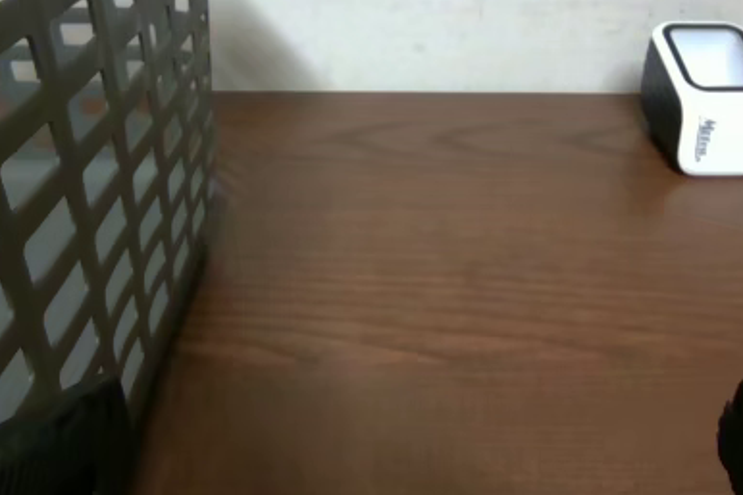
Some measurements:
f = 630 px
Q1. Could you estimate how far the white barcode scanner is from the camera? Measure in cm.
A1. The camera is separated from the white barcode scanner by 46 centimeters.

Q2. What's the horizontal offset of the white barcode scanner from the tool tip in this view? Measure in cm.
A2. Measured left/right from the fingertips, the white barcode scanner sits 22 centimeters to the right.

